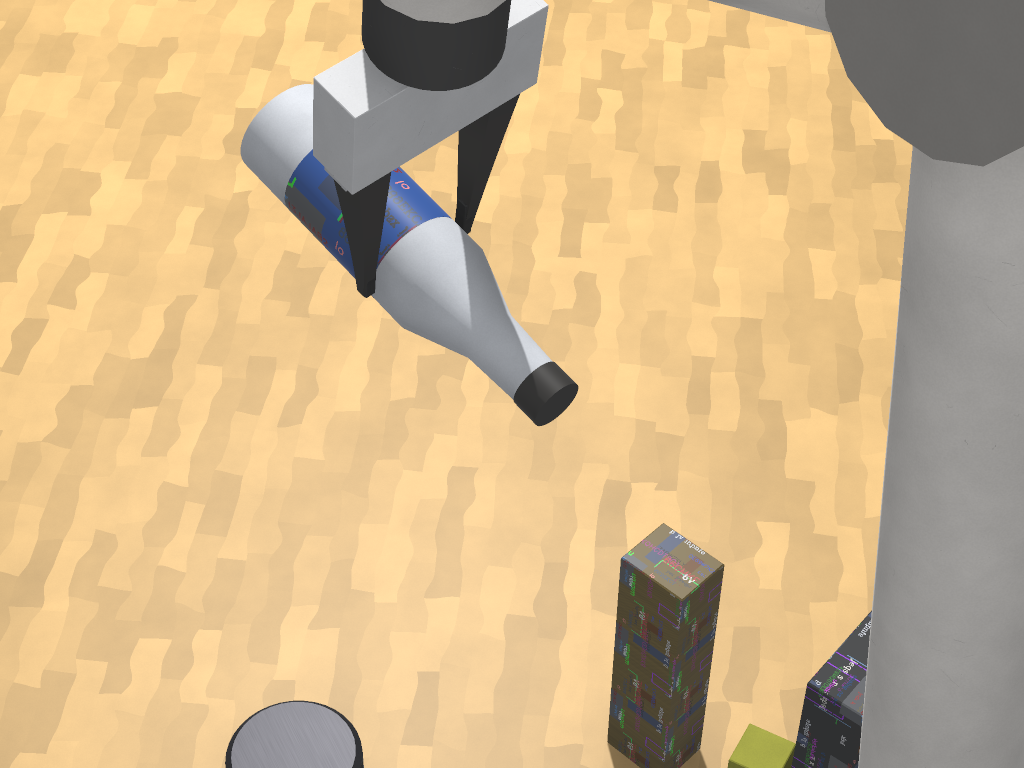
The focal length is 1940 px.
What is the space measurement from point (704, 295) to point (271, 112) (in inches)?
23.10

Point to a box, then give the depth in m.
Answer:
[663, 649], 1.144 m

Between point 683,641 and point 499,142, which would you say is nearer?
point 499,142

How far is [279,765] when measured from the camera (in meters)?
1.20

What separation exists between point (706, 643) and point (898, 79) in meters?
0.61

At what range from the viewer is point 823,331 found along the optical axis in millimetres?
1535

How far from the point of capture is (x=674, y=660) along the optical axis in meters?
1.14

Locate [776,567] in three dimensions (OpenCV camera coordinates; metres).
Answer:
(0.185, 0.128, 1.360)

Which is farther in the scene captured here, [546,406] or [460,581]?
[460,581]

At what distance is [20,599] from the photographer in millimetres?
1334

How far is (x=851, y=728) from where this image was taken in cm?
108.2

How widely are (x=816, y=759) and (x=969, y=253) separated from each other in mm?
549

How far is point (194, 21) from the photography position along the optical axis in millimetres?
1835

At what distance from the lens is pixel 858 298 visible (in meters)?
1.56

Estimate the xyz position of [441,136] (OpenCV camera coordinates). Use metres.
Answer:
(-0.034, -0.119, 0.937)

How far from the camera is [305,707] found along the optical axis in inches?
48.36

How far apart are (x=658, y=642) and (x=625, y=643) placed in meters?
0.03

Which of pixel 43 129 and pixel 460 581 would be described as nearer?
pixel 460 581
